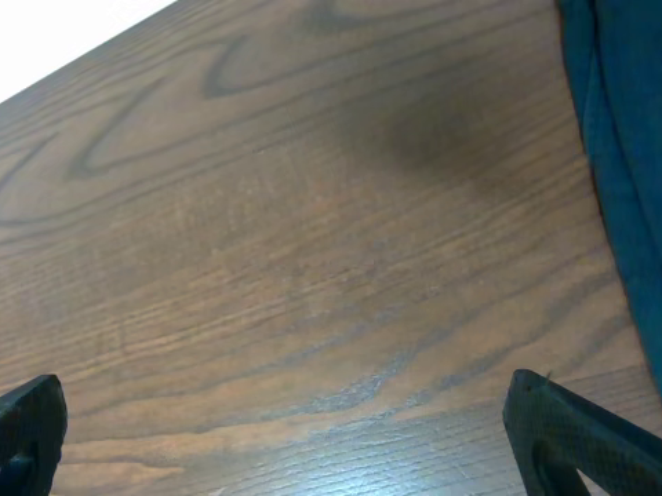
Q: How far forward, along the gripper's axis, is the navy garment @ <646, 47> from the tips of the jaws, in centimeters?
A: 18.4 cm
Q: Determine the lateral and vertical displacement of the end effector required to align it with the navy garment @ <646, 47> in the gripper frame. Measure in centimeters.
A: Right 19.0 cm / up 7.0 cm
